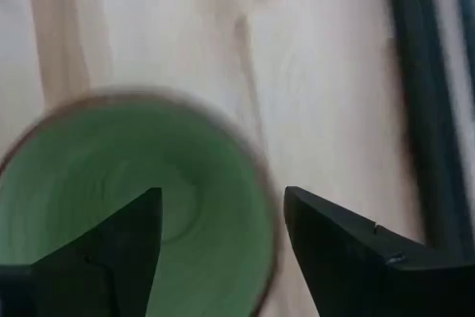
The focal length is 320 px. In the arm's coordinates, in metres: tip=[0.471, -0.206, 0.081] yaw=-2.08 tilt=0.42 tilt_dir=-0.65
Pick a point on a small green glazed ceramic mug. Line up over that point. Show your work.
Small green glazed ceramic mug: pixel (121, 143)
Spot straight below the gripper: (201, 181)
Gap right in the picture ≈ -0.049 m
Gap up in the picture ≈ 0.023 m
Picture right, in the arm's axes = (cos(yaw), sin(yaw)) = (cos(-2.08), sin(-2.08)) = (-0.487, -0.873)
Picture up, in the arm's axes = (-sin(yaw), cos(yaw)) = (0.873, -0.487)
Move = gap right × picture right + gap up × picture up = -0.049 × (-0.487, -0.873) + 0.023 × (0.873, -0.487) = (0.044, 0.032) m
Goal = tip + move = (0.471, -0.206) + (0.044, 0.032) = (0.515, -0.174) m
Length of the move = √(0.044² + 0.032²) = 0.054 m
Lined up before the move (within 0.02 m)? 0.054 ≥ 0.02, so no
